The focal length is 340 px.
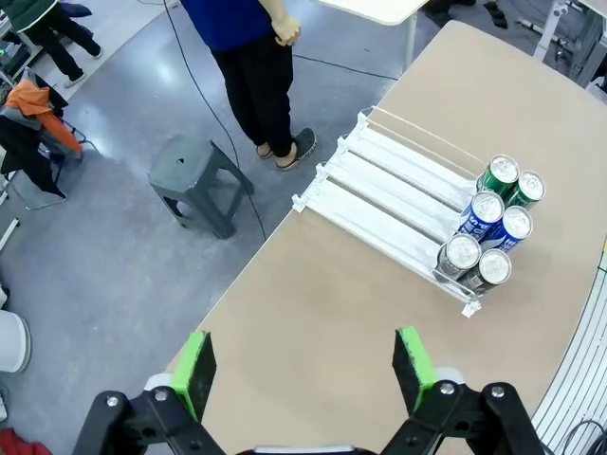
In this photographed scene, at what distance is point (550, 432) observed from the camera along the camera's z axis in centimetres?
51.8

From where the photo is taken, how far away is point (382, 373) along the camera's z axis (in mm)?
519

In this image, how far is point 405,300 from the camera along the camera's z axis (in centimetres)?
55.8

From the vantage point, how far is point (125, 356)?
1458 mm

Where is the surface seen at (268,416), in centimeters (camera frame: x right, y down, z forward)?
(-6.1, 31.7, 51.6)

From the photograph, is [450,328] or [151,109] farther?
[151,109]

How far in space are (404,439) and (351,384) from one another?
48.6 cm

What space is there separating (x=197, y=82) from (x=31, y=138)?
113.1cm

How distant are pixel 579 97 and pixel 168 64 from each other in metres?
2.477

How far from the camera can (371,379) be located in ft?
1.702

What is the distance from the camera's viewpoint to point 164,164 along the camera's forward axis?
1313 millimetres

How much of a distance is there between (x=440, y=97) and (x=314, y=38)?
1.708 meters

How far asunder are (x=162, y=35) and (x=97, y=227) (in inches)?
67.93

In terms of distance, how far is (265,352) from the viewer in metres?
0.558

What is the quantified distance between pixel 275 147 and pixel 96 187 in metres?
1.229

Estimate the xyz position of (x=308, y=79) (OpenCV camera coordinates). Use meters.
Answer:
(0.023, -0.908, 1.925)

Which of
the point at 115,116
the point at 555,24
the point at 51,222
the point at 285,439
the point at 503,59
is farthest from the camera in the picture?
the point at 115,116

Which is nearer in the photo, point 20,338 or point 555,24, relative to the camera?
point 555,24

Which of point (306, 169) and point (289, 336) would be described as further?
point (306, 169)

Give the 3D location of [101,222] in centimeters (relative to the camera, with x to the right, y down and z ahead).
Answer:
(-119.0, -4.3, 175.9)

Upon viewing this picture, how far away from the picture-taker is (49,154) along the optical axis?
1.827 meters

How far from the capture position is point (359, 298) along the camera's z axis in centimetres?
57.0

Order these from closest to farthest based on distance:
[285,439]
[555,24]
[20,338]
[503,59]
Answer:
[285,439]
[503,59]
[555,24]
[20,338]
